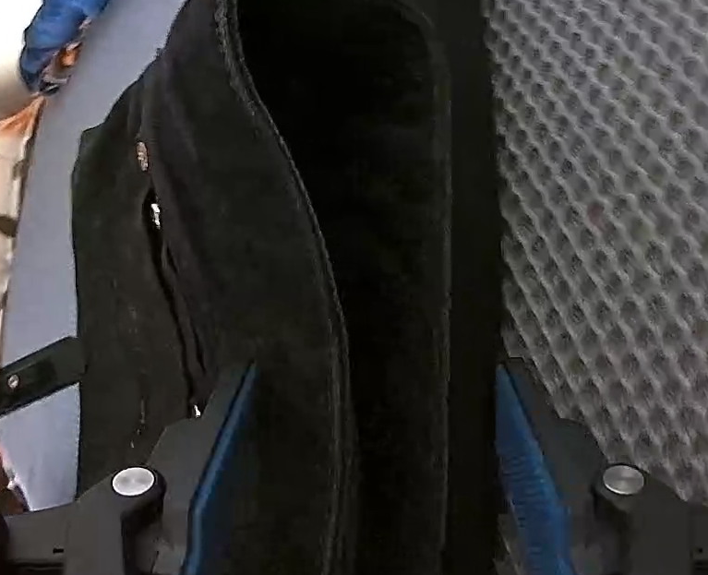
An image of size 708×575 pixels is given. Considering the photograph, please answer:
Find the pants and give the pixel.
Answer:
(342,245)

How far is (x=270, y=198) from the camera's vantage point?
109 mm

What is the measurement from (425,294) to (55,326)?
51.2cm

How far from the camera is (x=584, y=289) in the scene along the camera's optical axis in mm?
117

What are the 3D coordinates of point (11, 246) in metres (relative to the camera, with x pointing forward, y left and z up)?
(0.794, 0.550, 0.051)

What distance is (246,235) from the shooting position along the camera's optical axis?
117 mm

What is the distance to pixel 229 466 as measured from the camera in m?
0.09

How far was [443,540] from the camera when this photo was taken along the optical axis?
0.367ft

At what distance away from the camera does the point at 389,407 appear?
0.12 meters

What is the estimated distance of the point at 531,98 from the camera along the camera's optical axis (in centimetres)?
13.3

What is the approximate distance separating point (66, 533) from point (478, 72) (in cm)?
13.8

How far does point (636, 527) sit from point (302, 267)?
74 mm

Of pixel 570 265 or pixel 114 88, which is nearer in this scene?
pixel 570 265

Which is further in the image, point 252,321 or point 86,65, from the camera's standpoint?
point 86,65

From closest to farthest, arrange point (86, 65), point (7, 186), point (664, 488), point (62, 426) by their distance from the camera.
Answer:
point (664, 488) → point (62, 426) → point (86, 65) → point (7, 186)

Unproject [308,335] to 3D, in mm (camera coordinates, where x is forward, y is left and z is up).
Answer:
(109, 9, -9)

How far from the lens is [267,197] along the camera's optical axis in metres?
0.11

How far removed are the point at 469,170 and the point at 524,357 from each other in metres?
0.05
